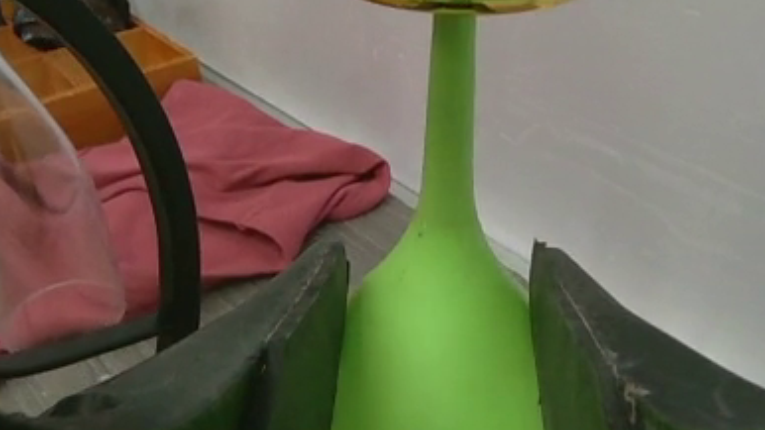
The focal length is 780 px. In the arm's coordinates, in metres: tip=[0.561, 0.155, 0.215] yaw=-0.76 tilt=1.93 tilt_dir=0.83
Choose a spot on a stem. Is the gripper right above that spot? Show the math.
Stem: pixel (446, 203)
Going straight down, the gripper lands at: (435, 260)
Gap right in the picture ≈ 0.001 m
Gap up in the picture ≈ -0.006 m (as if seen from straight overhead; perspective puts the point's pixel above the landing spot)
Picture right, in the arm's axes = (cos(yaw), sin(yaw)) = (cos(-0.76), sin(-0.76)) = (0.725, -0.689)
Picture up, in the arm's axes = (-sin(yaw), cos(yaw)) = (0.689, 0.725)
Move = gap right × picture right + gap up × picture up = 0.001 × (0.725, -0.689) + (-0.006) × (0.689, 0.725) = (-0.003, -0.005) m
Goal = tip + move = (0.561, 0.155) + (-0.003, -0.005) = (0.558, 0.150) m
Length of the move = √((-0.003)² + (-0.005)²) = 0.006 m
Lined up (within 0.02 m)? 0.006 < 0.02, so yes
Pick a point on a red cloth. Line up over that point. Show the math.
Red cloth: pixel (270, 179)
Going straight down, the gripper lands at: (435, 260)
Gap right in the picture ≈ -0.104 m
Gap up in the picture ≈ 0.312 m
Picture right, in the arm's axes = (cos(yaw), sin(yaw)) = (cos(-0.76), sin(-0.76)) = (0.725, -0.689)
Picture up, in the arm's axes = (-sin(yaw), cos(yaw)) = (0.689, 0.725)
Move = gap right × picture right + gap up × picture up = -0.104 × (0.725, -0.689) + 0.312 × (0.689, 0.725) = (0.140, 0.298) m
Goal = tip + move = (0.561, 0.155) + (0.140, 0.298) = (0.701, 0.453) m
Length of the move = √(0.140² + 0.298²) = 0.329 m
Lined up before moving (within 0.02 m)? 0.329 ≥ 0.02, so no
